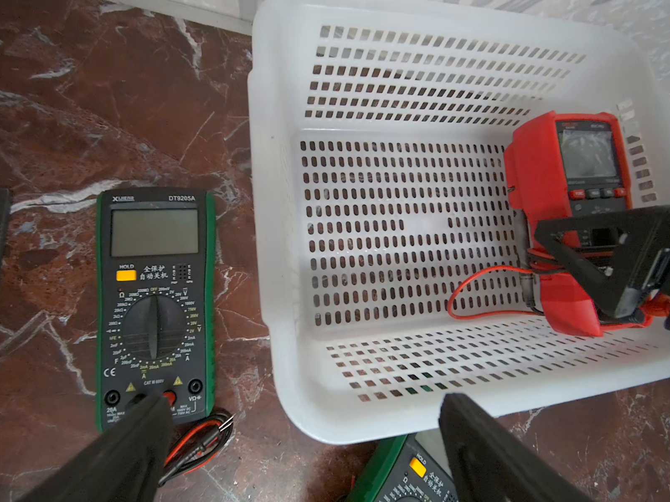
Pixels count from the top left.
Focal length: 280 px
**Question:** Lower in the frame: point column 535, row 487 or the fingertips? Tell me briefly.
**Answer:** In the frame, point column 535, row 487 appears lower than the fingertips.

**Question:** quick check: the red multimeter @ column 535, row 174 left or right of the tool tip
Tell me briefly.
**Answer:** The answer is right.

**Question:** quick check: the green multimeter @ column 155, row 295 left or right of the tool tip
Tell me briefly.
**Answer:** The answer is left.

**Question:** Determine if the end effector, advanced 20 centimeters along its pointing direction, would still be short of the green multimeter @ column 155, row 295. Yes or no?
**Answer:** No.

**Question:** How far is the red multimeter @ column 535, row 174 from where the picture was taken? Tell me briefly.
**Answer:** About 25.3 centimeters from the camera.

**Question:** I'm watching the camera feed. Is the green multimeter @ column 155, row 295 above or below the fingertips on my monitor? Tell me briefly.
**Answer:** The green multimeter @ column 155, row 295 appears above the fingertips in the image.

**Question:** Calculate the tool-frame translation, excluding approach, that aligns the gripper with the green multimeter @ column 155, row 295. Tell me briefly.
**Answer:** The gripper should go 11.2 centimeters left and 3.7 centimeters down.

